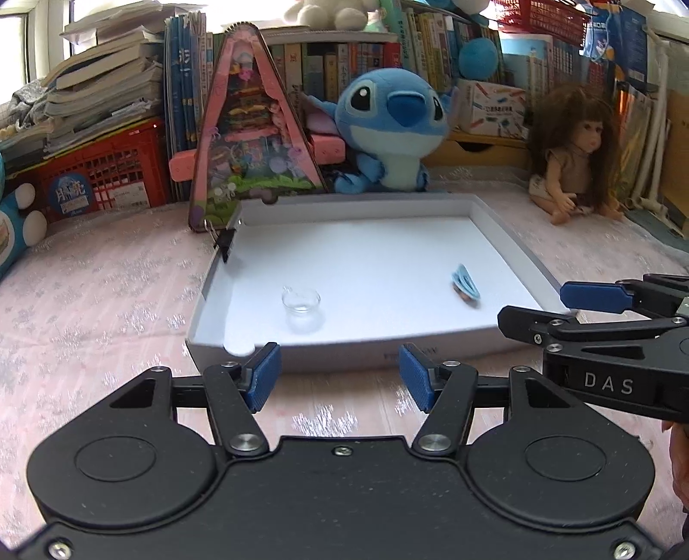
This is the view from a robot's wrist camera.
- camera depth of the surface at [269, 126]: 34.2 cm
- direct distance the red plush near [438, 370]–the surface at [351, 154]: not in the image
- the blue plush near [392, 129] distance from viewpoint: 34.7 cm
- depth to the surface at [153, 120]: 36.0 cm
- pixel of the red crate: [103, 176]
